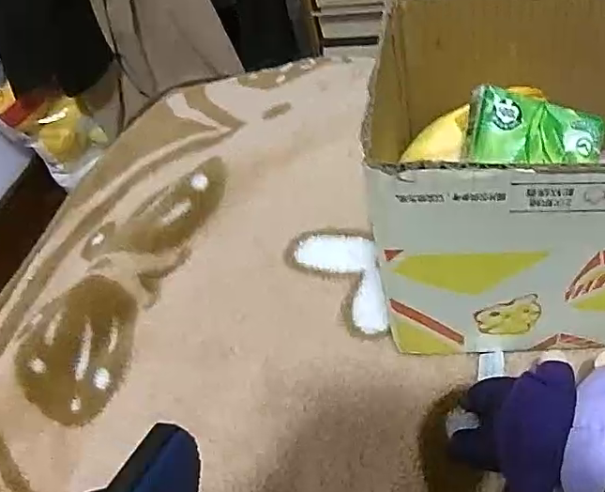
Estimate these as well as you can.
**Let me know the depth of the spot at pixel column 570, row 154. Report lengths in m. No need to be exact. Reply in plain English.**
Seen from the camera, the spot at pixel column 570, row 154 lies at a depth of 0.20 meters.

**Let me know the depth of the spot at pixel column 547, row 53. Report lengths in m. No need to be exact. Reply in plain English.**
Seen from the camera, the spot at pixel column 547, row 53 lies at a depth of 0.28 meters.

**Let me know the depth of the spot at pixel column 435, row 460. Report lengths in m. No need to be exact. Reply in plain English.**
Seen from the camera, the spot at pixel column 435, row 460 lies at a depth of 0.22 meters.

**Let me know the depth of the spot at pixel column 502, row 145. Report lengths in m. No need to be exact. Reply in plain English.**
Seen from the camera, the spot at pixel column 502, row 145 lies at a depth of 0.21 meters.

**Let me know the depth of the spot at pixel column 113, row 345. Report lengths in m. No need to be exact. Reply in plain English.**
Seen from the camera, the spot at pixel column 113, row 345 lies at a depth of 0.32 meters.

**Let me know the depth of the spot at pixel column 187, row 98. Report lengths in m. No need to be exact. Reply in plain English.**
Seen from the camera, the spot at pixel column 187, row 98 lies at a depth of 0.51 meters.

